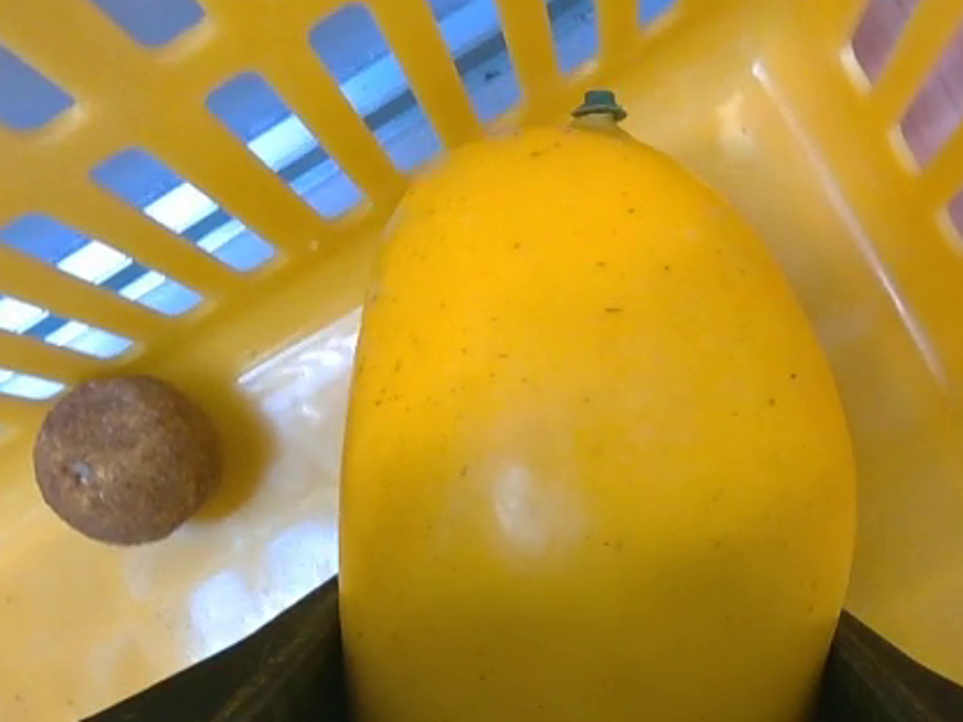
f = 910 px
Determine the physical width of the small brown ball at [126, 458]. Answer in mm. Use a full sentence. The breadth of the small brown ball at [126, 458] is about 27 millimeters.
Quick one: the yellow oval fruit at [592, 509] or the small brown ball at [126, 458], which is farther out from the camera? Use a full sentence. Ranking the small brown ball at [126, 458] and the yellow oval fruit at [592, 509] by depth, the farther comes out as the small brown ball.
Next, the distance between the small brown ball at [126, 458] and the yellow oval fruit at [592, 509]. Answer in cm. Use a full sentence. A string stretched from the small brown ball at [126, 458] to the yellow oval fruit at [592, 509] would measure 8.5 centimeters.
